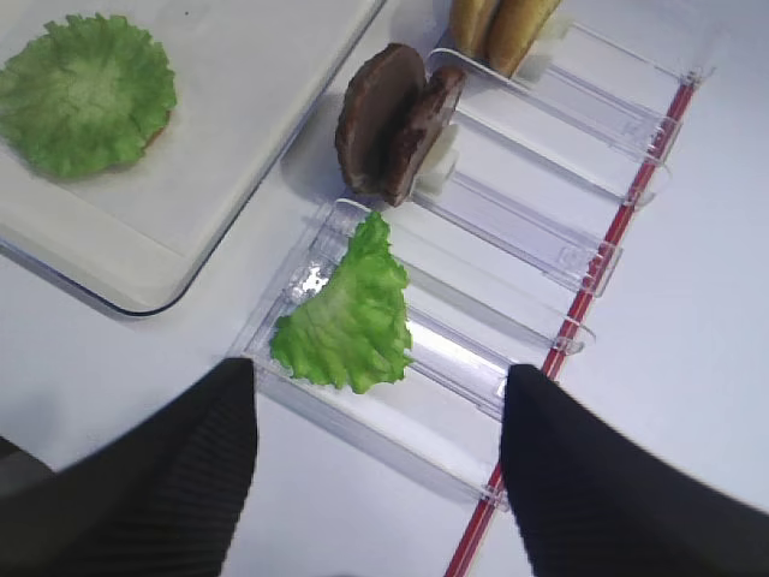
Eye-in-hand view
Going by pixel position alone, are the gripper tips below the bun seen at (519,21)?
Yes
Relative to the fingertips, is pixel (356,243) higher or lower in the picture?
Higher
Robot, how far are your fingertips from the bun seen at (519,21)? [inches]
Roughly 11.8 in
